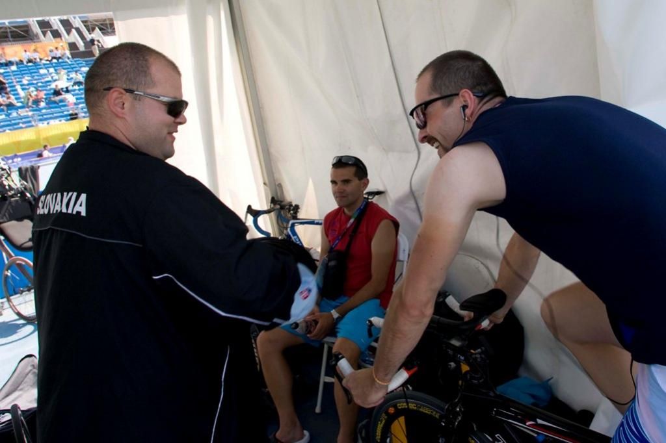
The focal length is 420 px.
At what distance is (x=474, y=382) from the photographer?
4.93ft

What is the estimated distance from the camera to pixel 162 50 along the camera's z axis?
3.71 m

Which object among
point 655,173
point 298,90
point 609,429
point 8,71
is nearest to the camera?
point 655,173

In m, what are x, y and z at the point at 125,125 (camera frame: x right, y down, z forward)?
(-0.55, -0.26, 1.13)

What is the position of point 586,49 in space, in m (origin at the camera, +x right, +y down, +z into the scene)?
(1.01, -0.69, 1.69)

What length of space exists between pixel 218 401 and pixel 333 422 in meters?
1.64

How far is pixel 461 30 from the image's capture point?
214cm

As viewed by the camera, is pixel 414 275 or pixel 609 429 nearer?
pixel 414 275

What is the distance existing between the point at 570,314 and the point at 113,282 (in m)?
1.44

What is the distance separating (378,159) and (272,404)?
182 cm

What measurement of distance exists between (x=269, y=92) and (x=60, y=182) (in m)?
3.24

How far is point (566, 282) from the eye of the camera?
6.68 feet

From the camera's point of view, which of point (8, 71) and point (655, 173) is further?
point (8, 71)

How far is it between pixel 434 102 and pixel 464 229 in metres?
0.50

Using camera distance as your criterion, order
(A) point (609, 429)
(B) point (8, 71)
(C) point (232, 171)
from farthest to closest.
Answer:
(B) point (8, 71)
(C) point (232, 171)
(A) point (609, 429)

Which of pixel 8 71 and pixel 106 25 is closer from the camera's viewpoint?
pixel 106 25

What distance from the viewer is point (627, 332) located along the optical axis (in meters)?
1.04

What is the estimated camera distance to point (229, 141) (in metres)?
4.29

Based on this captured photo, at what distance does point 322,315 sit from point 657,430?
1.68 m

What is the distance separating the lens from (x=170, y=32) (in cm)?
372

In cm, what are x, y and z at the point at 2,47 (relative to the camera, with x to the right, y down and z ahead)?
(-569, -301, 731)

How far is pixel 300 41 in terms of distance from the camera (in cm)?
346

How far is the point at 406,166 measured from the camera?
2.82m
